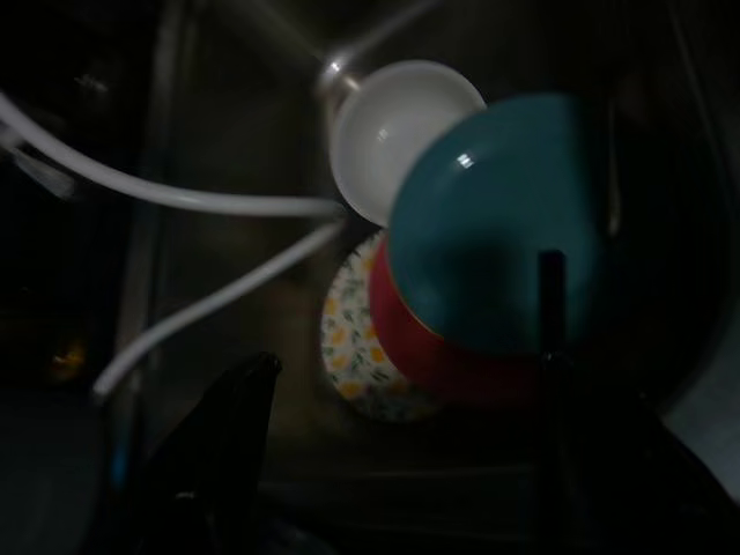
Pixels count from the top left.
Is the teal bowl seen at (x=510, y=187)'s width bigger than 32 centimetres?
Nope
